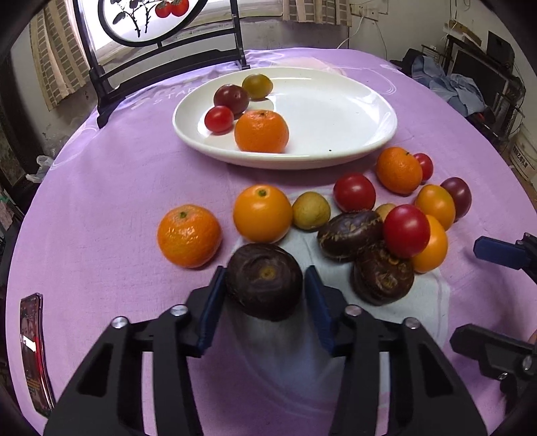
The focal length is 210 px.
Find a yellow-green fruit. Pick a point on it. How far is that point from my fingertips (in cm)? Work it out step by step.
Where the fingertips would meet: pixel (265, 274), depth ≈ 13.1 cm
Yellow-green fruit: pixel (310, 208), depth ≈ 12.9 cm
Ahead = object depth − fingertip depth = 12.9 − 13.1 = -0.2 cm
Right of the fingertips ≈ 2.9 cm
Down from the fingertips ≈ -4.3 cm
Distance = √(ahead² + right² + down²) = √((-0.2)² + 2.9² + (-4.3)²) = 5.2 cm
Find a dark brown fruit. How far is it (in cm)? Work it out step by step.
Location: (263, 277)
Opposite edges: (226, 277), (301, 286)
Apparent size = √((301 − 226)² + (286 − 277)²) = 76 px
True size ≈ 4.1 cm
Distance = focal length × true size / apparent size = 210 × 4.1 / 76 = 11.3 cm
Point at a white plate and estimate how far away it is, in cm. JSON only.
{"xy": [338, 120], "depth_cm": 21.2}
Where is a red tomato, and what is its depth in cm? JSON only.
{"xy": [355, 194], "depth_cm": 13.0}
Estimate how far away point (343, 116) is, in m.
0.218
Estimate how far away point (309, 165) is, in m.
0.144
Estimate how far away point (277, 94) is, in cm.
25.7
